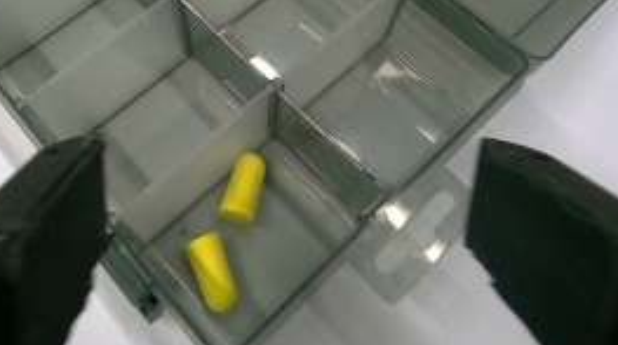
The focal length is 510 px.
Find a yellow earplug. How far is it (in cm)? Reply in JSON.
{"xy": [238, 205], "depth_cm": 17.1}
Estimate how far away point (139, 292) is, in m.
0.143
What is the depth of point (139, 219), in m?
0.156
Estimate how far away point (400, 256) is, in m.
0.142
